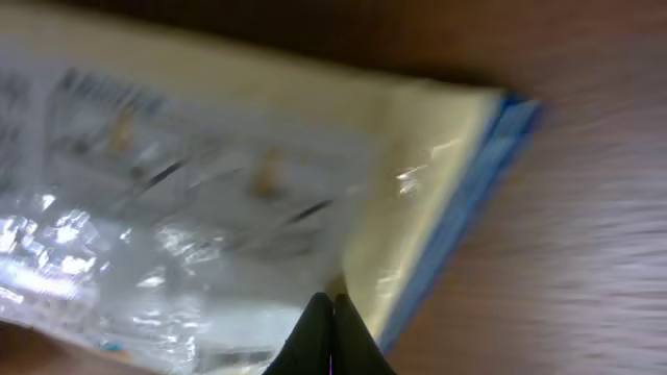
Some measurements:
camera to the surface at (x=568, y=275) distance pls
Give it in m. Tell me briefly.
Around 0.09 meters.

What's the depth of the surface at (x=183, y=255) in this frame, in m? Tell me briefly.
Approximately 0.11 meters.

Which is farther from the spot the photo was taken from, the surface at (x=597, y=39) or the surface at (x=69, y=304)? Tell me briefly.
It would be the surface at (x=69, y=304).

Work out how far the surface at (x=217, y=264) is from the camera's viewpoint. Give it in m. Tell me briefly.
That's 0.11 meters.

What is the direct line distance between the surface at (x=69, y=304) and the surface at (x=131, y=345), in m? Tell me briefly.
approx 0.03 meters

